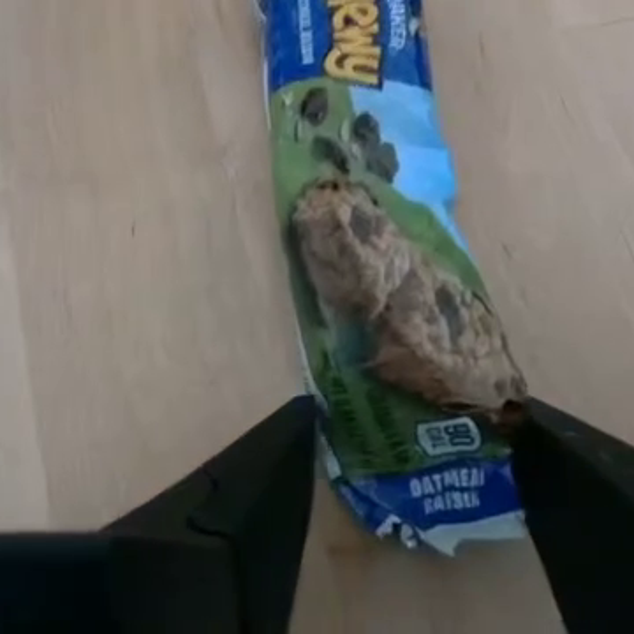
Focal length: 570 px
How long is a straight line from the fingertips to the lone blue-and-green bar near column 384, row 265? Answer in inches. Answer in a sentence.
Distance from the claw tips to the lone blue-and-green bar near column 384, row 265 is estimated at 1.2 in.

